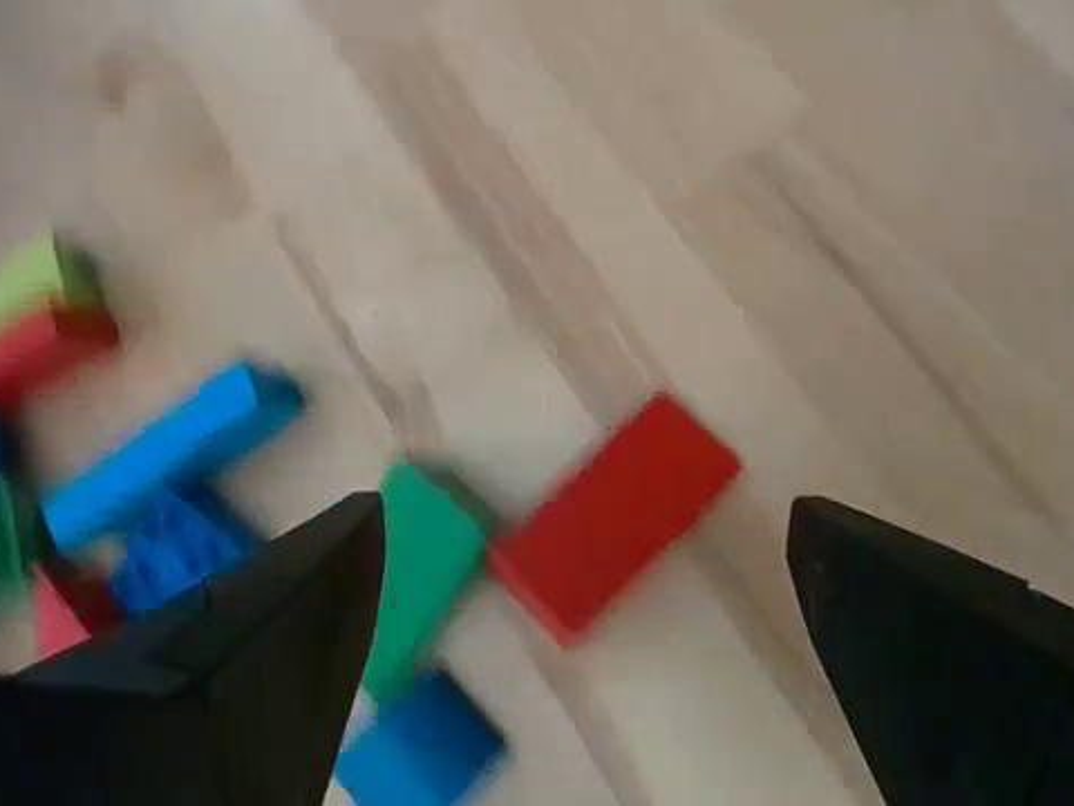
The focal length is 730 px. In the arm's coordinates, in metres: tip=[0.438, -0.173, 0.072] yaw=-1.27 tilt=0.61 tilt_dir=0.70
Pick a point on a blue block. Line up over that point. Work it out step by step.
Blue block: pixel (419, 744)
Spot straight below the gripper: (642, 546)
Error right in the picture ~ -0.054 m
Error up in the picture ~ -0.045 m
Picture right, in the arm's axes = (cos(yaw), sin(yaw)) = (cos(-1.27), sin(-1.27)) = (0.296, -0.955)
Picture up, in the arm's axes = (-sin(yaw), cos(yaw)) = (0.955, 0.296)
Move = error right * picture right + error up * picture up = -0.054 * (0.296, -0.955) + (-0.045) * (0.955, 0.296) = (-0.059, 0.038) m
Goal = tip + move = (0.438, -0.173) + (-0.059, 0.038) = (0.379, -0.135) m
Length of the move = sqrt((-0.059)**2 + 0.038**2) = 0.070 m
Already lined up (within 0.02 m)? 0.070 >= 0.02, so no
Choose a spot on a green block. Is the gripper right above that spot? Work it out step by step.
Green block: pixel (419, 572)
Spot straight below the gripper: (642, 546)
Error right in the picture ~ -0.054 m
Error up in the picture ~ -0.005 m
Picture right, in the arm's axes = (cos(yaw), sin(yaw)) = (cos(-1.27), sin(-1.27)) = (0.296, -0.955)
Picture up, in the arm's axes = (-sin(yaw), cos(yaw)) = (0.955, 0.296)
Move = error right * picture right + error up * picture up = -0.054 * (0.296, -0.955) + (-0.005) * (0.955, 0.296) = (-0.021, 0.050) m
Goal = tip + move = (0.438, -0.173) + (-0.021, 0.050) = (0.417, -0.123) m
Length of the move = sqrt((-0.021)**2 + 0.050**2) = 0.054 m
Lined up (within 0.02 m)? 0.054 >= 0.02, so no
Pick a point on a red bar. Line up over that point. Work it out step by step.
Red bar: pixel (614, 513)
Spot straight below the gripper: (642, 546)
Error right in the picture ~ -0.007 m
Error up in the picture ~ 0.008 m
Picture right, in the arm's axes = (cos(yaw), sin(yaw)) = (cos(-1.27), sin(-1.27)) = (0.296, -0.955)
Picture up, in the arm's axes = (-sin(yaw), cos(yaw)) = (0.955, 0.296)
Move = error right * picture right + error up * picture up = -0.007 * (0.296, -0.955) + 0.008 * (0.955, 0.296) = (0.006, 0.009) m
Goal = tip + move = (0.438, -0.173) + (0.006, 0.009) = (0.444, -0.164) m
Length of the move = sqrt(0.006**2 + 0.009**2) = 0.011 m
Already lined up (within 0.02 m)? 0.011 < 0.02, so yes
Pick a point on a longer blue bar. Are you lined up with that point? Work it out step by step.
Longer blue bar: pixel (171, 455)
Spot straight below the gripper: (642, 546)
Error right in the picture ~ -0.123 m
Error up in the picture ~ 0.025 m
Picture right, in the arm's axes = (cos(yaw), sin(yaw)) = (cos(-1.27), sin(-1.27)) = (0.296, -0.955)
Picture up, in the arm's axes = (-sin(yaw), cos(yaw)) = (0.955, 0.296)
Move = error right * picture right + error up * picture up = -0.123 * (0.296, -0.955) + 0.025 * (0.955, 0.296) = (-0.013, 0.125) m
Goal = tip + move = (0.438, -0.173) + (-0.013, 0.125) = (0.425, -0.048) m
Length of the move = sqrt((-0.013)**2 + 0.125**2) = 0.126 m
Lined up (within 0.02 m)? 0.126 >= 0.02, so no
